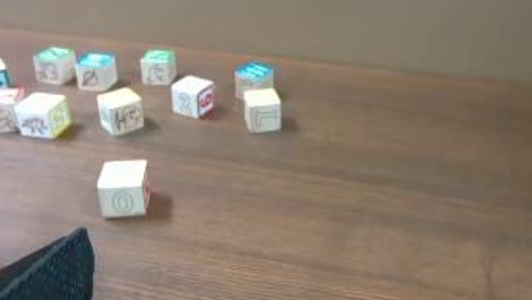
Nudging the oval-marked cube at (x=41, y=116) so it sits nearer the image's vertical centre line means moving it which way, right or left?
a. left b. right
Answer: b
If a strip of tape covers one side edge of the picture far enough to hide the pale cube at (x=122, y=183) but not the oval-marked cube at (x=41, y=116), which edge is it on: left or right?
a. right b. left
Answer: a
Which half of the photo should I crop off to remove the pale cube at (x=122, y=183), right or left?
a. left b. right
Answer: a
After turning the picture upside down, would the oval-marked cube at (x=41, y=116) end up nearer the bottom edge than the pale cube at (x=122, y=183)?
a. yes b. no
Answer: a
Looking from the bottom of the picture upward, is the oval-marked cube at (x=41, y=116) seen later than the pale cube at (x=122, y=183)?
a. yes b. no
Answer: a
